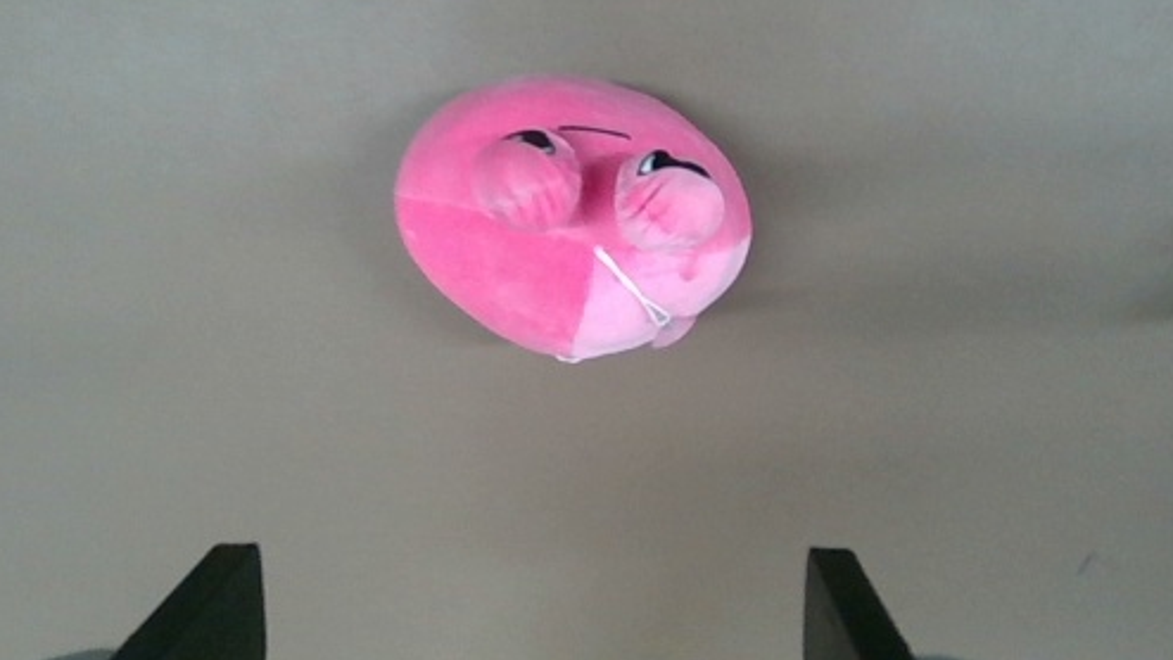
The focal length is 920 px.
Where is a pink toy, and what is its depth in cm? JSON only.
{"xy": [566, 207], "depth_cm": 38.7}
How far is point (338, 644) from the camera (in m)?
0.631
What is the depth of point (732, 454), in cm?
60.8
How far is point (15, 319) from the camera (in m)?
0.583
